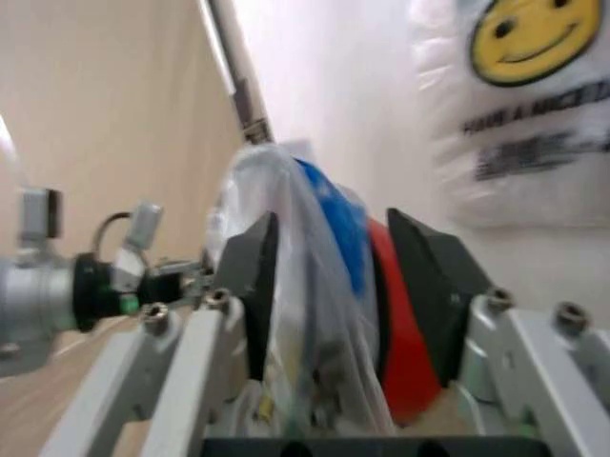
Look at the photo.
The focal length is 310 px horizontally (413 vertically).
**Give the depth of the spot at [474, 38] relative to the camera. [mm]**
~381 mm

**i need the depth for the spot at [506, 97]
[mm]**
~373 mm

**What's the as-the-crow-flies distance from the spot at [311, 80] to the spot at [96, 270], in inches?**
~22.1 in

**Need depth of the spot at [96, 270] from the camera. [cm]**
~35.1 cm

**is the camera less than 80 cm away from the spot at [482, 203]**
yes

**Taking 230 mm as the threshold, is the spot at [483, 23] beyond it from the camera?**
yes

